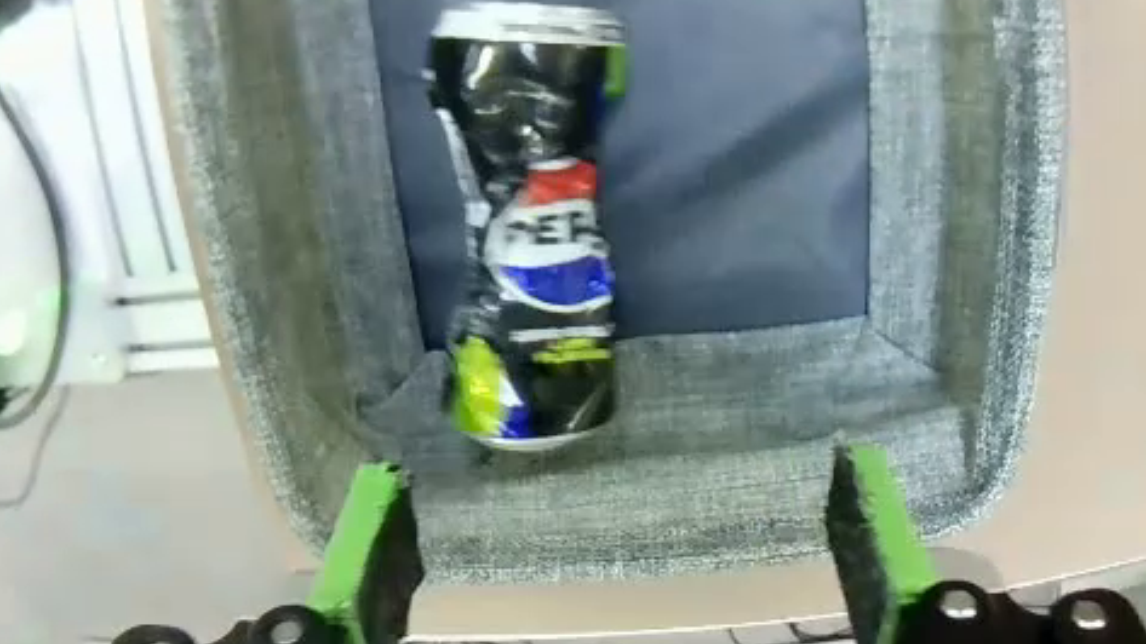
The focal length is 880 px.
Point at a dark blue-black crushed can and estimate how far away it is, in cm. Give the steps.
Position in the image: (526, 228)
Edge pixels: (513, 448), (529, 3)
Size in pixels = √((529 - 513)² + (448 - 3)²) = 445 px
Physical size ≈ 13.4 cm
Distance from the camera = focal length × physical size / size in pixels = 880 × 13.4 / 445 = 26.5 cm
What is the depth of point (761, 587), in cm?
35.3
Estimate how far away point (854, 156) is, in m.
0.283
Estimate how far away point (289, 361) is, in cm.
25.1
